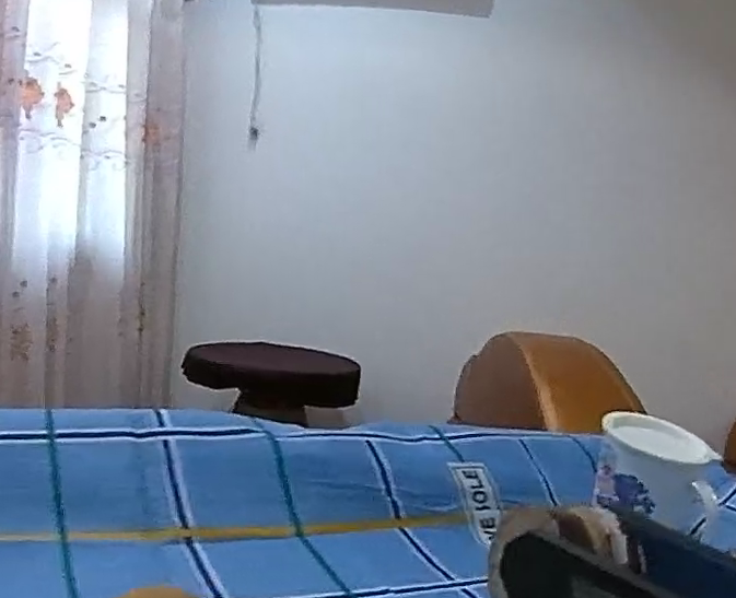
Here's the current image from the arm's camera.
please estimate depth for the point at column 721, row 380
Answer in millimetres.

About 2552mm.

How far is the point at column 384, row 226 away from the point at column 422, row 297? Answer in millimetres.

About 307mm.

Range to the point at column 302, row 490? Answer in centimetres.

About 44.2cm.

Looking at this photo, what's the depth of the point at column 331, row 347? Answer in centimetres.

About 263.4cm.

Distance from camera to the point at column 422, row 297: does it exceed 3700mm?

No.

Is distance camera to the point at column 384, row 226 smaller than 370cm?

Yes.

